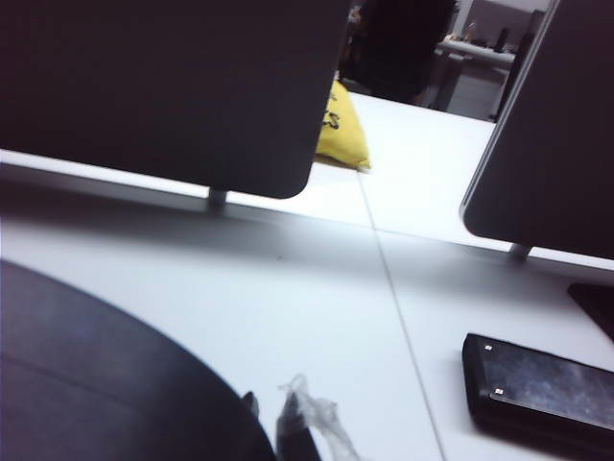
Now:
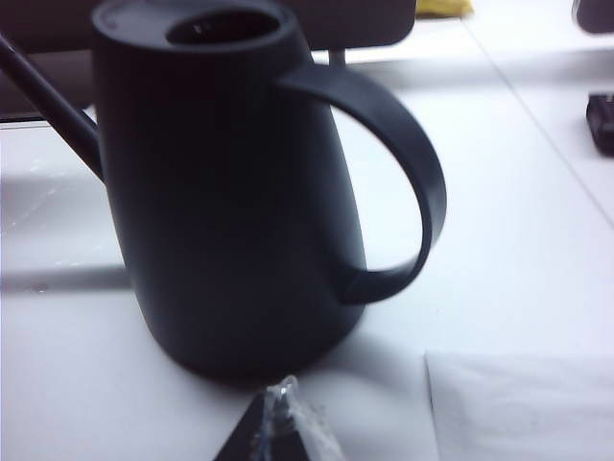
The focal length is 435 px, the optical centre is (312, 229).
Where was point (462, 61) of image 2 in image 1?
[350, 234]
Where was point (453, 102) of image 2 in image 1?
[329, 296]
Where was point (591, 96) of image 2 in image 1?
[469, 334]
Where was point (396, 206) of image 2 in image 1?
out of view
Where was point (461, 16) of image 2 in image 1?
[358, 169]
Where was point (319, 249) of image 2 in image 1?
out of view
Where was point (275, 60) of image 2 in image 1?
out of view
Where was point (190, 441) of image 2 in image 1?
out of view
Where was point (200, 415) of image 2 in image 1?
out of view
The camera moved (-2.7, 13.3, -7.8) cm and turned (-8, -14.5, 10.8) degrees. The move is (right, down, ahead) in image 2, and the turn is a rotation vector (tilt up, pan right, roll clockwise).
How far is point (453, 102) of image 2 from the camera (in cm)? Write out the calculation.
Same point in image 1: (329, 296)
Lens distortion: small
Without the rotation = (329, 296) rotated by (8, 14.5, -10.8) degrees = (449, 221)
Disparity in y = 221 − 102 = 119 px
Pixels from centre = 221 − 229 = -8 px
Depth = (focal length × move down − pixels from centre × move ahead) ÷ disparity = (435 × 13.3 − (-8) × (-7.8)) ÷ 119 = (5785.5 − 62.4) ÷ 119 = 5723.1 ÷ 119 = 48.1 cm
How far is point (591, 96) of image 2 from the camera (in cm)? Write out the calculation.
Same point in image 1: (469, 334)
Lens distortion: small
Without the rotation = (469, 334) rotated by (8, 14.5, -10.8) degrees = (618, 236)
Disparity in y = 236 − 96 = 140 px
Pixels from centre = 236 − 229 = 7 px
Depth = (focal length × move down − pixels from centre × move ahead) ÷ disparity = (435 × 13.3 − 7 × (-7.8)) ÷ 140 = (5785.5 − (-54.6)) ÷ 140 = 5840.1 ÷ 140 = 41.7 cm
